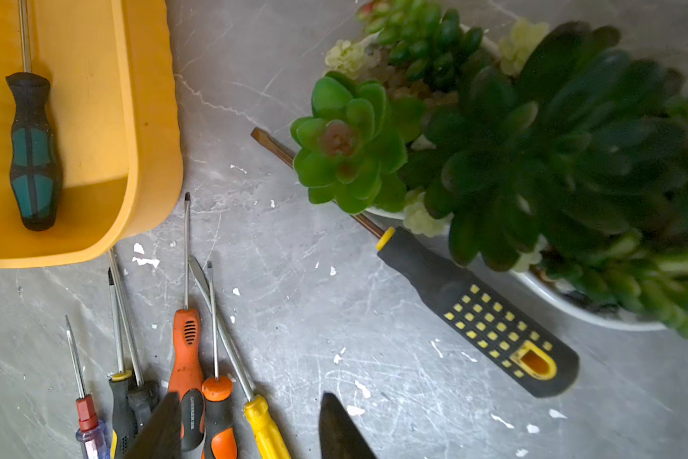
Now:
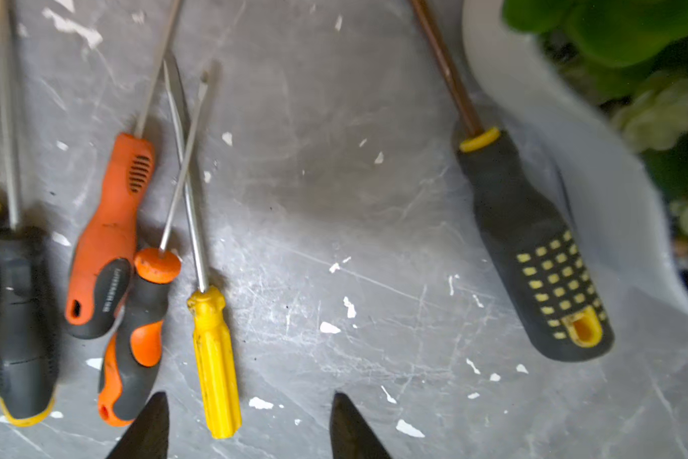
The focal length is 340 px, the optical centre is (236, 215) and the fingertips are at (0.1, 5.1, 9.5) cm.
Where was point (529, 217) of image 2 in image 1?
[437, 284]
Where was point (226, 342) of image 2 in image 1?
[277, 437]
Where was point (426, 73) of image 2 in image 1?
[336, 208]
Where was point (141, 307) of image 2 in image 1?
[211, 420]
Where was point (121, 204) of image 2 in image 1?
[185, 354]
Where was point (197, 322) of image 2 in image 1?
[251, 425]
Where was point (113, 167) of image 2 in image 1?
[176, 332]
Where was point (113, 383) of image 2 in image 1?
out of view
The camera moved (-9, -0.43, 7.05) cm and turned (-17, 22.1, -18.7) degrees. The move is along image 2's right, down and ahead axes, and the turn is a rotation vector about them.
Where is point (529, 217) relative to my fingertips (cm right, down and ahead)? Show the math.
Same point in image 1: (437, 284)
Lens distortion: small
With the camera's turn undone = (437, 284) rotated by (17, -22.1, 18.7) degrees = (273, 213)
Parallax in x = 273 - 529 = -256 px
Pixels from centre = 273 - 236 = 37 px
Depth = (focal length × move right - pixels from centre × move ahead) / parallax = (340 × (-9) - 37 × 7.05) / (-256) = (-3060 - 260.85) / (-256) = -3320.85 / (-256) = 13.0 cm
Right of the camera = (x - centre x) × depth / focal length = (529 - 236) × 13.0 / 340 = 11.2 cm
Down from the camera = (y - centre y) × depth / focal length = (217 - 215) × 13.0 / 340 = 0.1 cm
From the fingertips = (right, down, depth) - fingertips = (11.2, 0.1, 13.0) - (0.1, 5.1, 9.5) = (11.1, -5.0, 3.5) cm
Between the fingers? no
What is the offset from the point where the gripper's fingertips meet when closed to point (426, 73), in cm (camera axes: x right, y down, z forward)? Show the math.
Same point in image 1: (336, 208)
Lens distortion: small
With the camera's turn undone = (336, 208) rotated by (17, -22.1, 18.7) degrees = (218, 118)
Parallax in x = 218 - 426 = -208 px
Pixels from centre = 218 - 236 = -18 px
Depth = (focal length × move right - pixels from centre × move ahead) / parallax = (340 × (-9) - (-18) × 7.05) / (-208) = (-3060 - (-126.9)) / (-208) = -2933.1 / (-208) = 14.1 cm
Right of the camera ≈ 7.9 cm
Down from the camera ≈ -5.5 cm
From the fingertips = (right, down, depth) - fingertips = (7.9, -5.5, 14.1) - (0.1, 5.1, 9.5) = (7.8, -10.6, 4.6) cm
Between the fingers? no
